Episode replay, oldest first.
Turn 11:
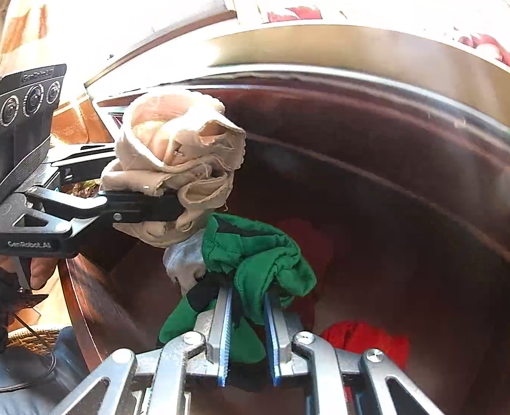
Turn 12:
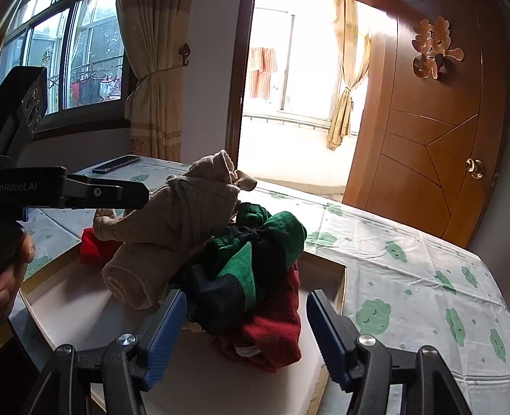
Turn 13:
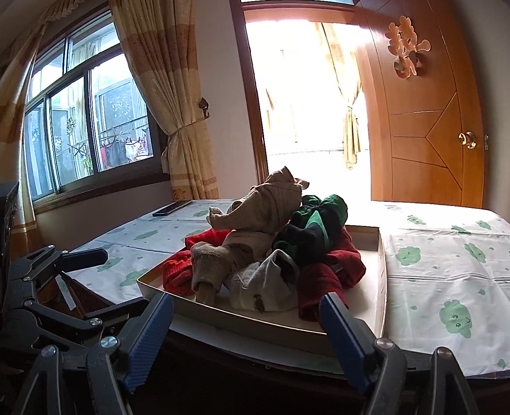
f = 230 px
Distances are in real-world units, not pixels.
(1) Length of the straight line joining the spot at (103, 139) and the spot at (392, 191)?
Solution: approximately 196.1 cm
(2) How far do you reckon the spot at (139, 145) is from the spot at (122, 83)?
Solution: approximately 51.9 cm
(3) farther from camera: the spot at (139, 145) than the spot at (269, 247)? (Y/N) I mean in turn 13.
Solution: Y
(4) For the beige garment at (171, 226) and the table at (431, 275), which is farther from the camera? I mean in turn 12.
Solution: the table
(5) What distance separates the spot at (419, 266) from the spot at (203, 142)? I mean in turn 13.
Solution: approximately 121.0 cm
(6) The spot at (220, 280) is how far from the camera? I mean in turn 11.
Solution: approximately 11.4 cm
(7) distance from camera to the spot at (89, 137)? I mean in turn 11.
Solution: approximately 149.8 cm
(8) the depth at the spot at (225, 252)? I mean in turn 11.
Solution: approximately 11.9 cm
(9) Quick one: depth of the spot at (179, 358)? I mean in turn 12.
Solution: approximately 16.3 cm
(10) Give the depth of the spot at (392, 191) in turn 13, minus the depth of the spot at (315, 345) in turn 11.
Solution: 106.7 cm
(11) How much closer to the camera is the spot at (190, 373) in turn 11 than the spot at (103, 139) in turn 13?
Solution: 139.3 cm
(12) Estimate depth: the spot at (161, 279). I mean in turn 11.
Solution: approximately 20.9 cm
